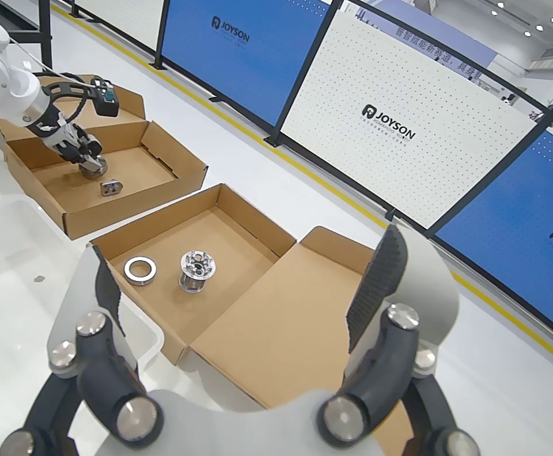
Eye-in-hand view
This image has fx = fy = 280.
Between pixel column 32, row 274 and pixel column 429, row 353, the object deeper in the scene is pixel column 32, row 274.
The distance from pixel column 57, row 359 to pixel column 380, row 307 is 90mm.
Measured from the camera, pixel column 165, row 199 is 531mm away.
Measured from the camera, the farther of pixel column 212, row 59 and pixel column 380, row 307 is pixel column 212, row 59.
